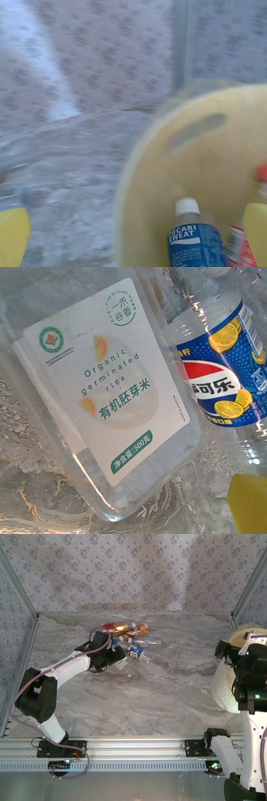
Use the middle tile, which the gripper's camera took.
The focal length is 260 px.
With respect to the gripper tips, the lateral displacement of the Pepsi bottle seen at column 229, row 376 is 8 centimeters right.
The picture puts the Pepsi bottle seen at column 229, row 376 at a depth of 16 centimeters.
Along the gripper's pointing direction, the white label seen at column 102, row 385 lies ahead of the fingertips by 4 centimeters.
In the gripper frame, the vertical correction needed to align with the Pepsi bottle seen at column 229, row 376 is 1 centimeter up.
